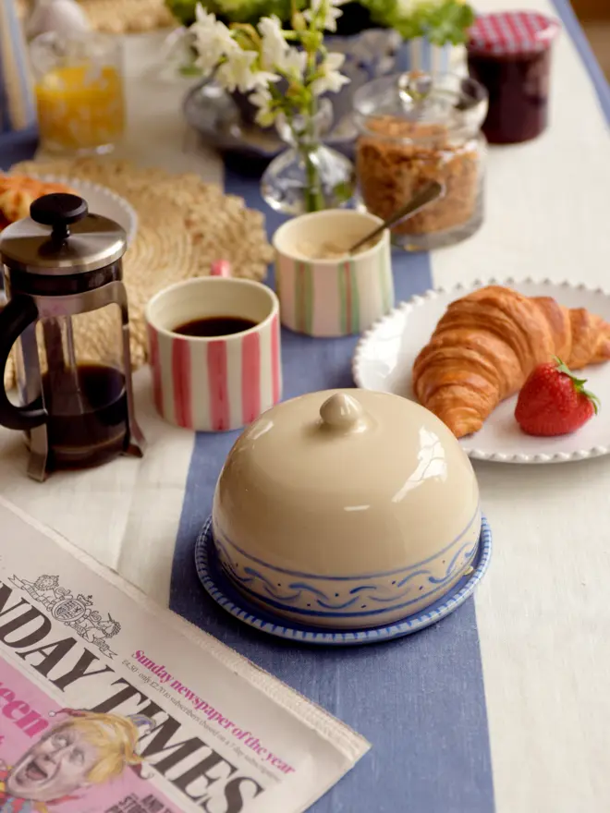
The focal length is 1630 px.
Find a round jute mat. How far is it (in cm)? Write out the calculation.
Pixel: (162, 241)
Edge pixels: (5, 374), (234, 195)
Apparent size = √((234 - 5)² + (374 - 195)²) = 291 px
Actual size ≈ 22.6 cm
Distance from the camera = focal length × actual size / apparent size = 1630 × 22.6 / 291 = 126.6 cm
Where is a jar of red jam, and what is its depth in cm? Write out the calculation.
Pixel: (513, 72)
Edge pixels: (511, 12), (516, 142)
Apparent size = √((516 - 511)² + (142 - 12)²) = 130 px
Actual size ≈ 11.3 cm
Distance from the camera = focal length × actual size / apparent size = 1630 × 11.3 / 130 = 141.7 cm
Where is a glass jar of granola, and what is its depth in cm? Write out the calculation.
Pixel: (422, 153)
Edge pixels: (411, 74), (435, 248)
Apparent size = √((435 - 411)² + (248 - 74)²) = 176 px
Actual size ≈ 13.7 cm
Distance from the camera = focal length × actual size / apparent size = 1630 × 13.7 / 176 = 126.9 cm
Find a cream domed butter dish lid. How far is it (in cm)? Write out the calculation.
Pixel: (343, 519)
Edge pixels: (199, 544), (479, 500)
Apparent size = √((479 - 199)² + (544 - 500)²) = 283 px
Actual size ≈ 16.1 cm
Distance from the camera = focal length × actual size / apparent size = 1630 × 16.1 / 283 = 92.7 cm
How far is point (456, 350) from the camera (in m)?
1.07
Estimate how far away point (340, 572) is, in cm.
91.0
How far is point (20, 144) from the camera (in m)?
1.49
